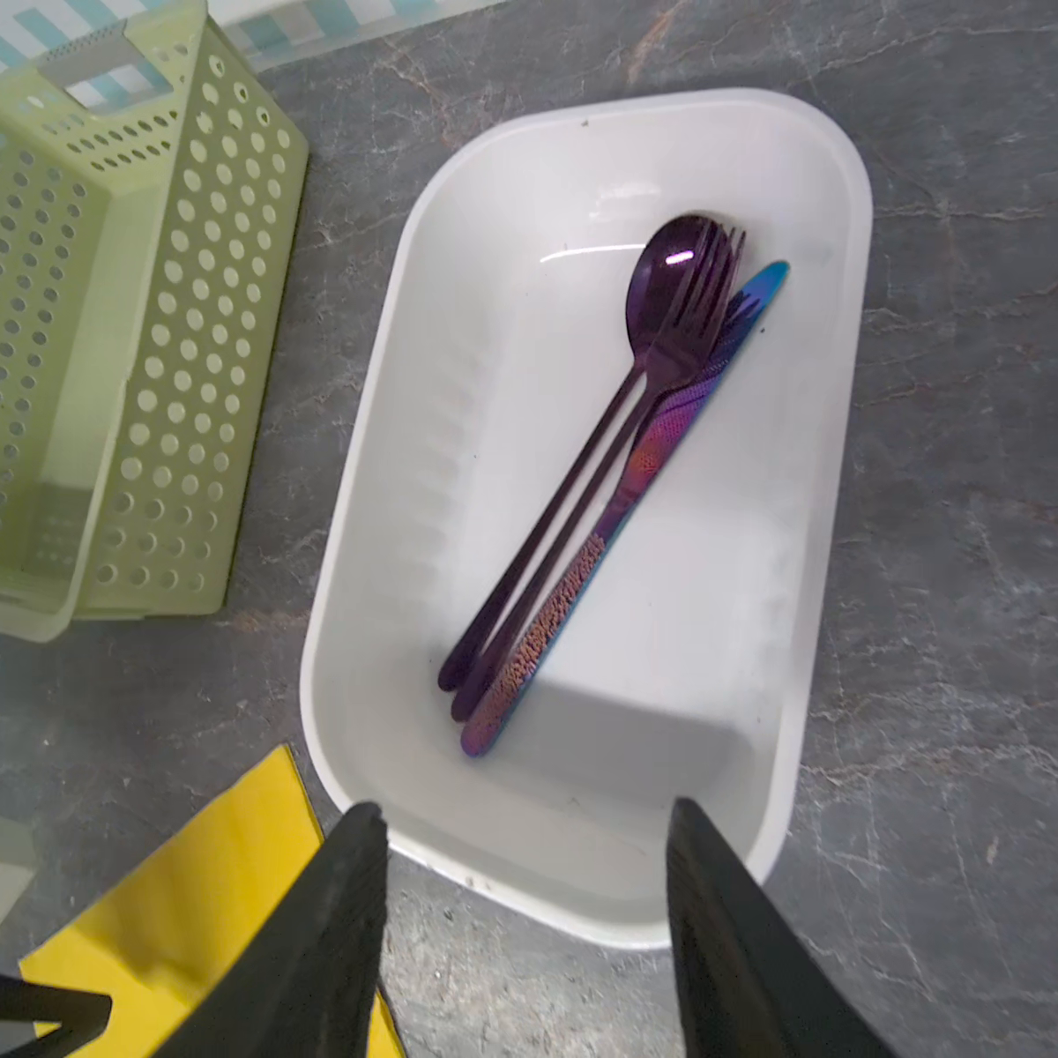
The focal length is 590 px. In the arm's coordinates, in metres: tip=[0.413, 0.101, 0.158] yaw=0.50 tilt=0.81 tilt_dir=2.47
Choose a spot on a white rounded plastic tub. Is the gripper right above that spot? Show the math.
White rounded plastic tub: pixel (666, 699)
Spot straight below the gripper: (662, 747)
Offset right in the image ≈ 0.002 m
Offset up in the image ≈ 0.016 m
Image right, in the arm's axes = (cos(yaw), sin(yaw)) = (cos(0.50), sin(0.50)) = (0.878, 0.479)
Image up, in the arm's axes = (-sin(yaw), cos(yaw)) = (-0.479, 0.878)
Move = offset right * image right + offset up * image up = 0.002 * (0.878, 0.479) + 0.016 * (-0.479, 0.878) = (-0.006, 0.015) m
Target = tip + move = (0.413, 0.101) + (-0.006, 0.015) = (0.407, 0.116) m
Distance to move = sqrt((-0.006)^2 + 0.015^2) = 0.016 m
Lined up (within 0.02 m)? 0.016 < 0.02, so yes
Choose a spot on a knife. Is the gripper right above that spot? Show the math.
Knife: pixel (672, 420)
Spot straight below the gripper: (662, 747)
Offset right in the image ≈ 0.013 m
Offset up in the image ≈ 0.117 m
Image right, in the arm's axes = (cos(yaw), sin(yaw)) = (cos(0.50), sin(0.50)) = (0.878, 0.479)
Image up, in the arm's axes = (-sin(yaw), cos(yaw)) = (-0.479, 0.878)
Move = offset right * image right + offset up * image up = 0.013 * (0.878, 0.479) + 0.117 * (-0.479, 0.878) = (-0.045, 0.109) m
Target = tip + move = (0.413, 0.101) + (-0.045, 0.109) = (0.368, 0.210) m
Distance to move = sqrt((-0.045)^2 + 0.109^2) = 0.118 m
Lined up (within 0.02 m)? 0.118 >= 0.02, so no
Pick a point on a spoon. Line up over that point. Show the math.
Spoon: pixel (666, 258)
Spot straight below the gripper: (662, 747)
Offset right in the image ≈ 0.017 m
Offset up in the image ≈ 0.173 m
Image right, in the arm's axes = (cos(yaw), sin(yaw)) = (cos(0.50), sin(0.50)) = (0.878, 0.479)
Image up, in the arm's axes = (-sin(yaw), cos(yaw)) = (-0.479, 0.878)
Move = offset right * image right + offset up * image up = 0.017 * (0.878, 0.479) + 0.173 * (-0.479, 0.878) = (-0.068, 0.160) m
Target = tip + move = (0.413, 0.101) + (-0.068, 0.160) = (0.345, 0.261) m
Distance to move = sqrt((-0.068)^2 + 0.160^2) = 0.174 m
Lined up to begin with (within 0.02 m)? 0.174 >= 0.02, so no
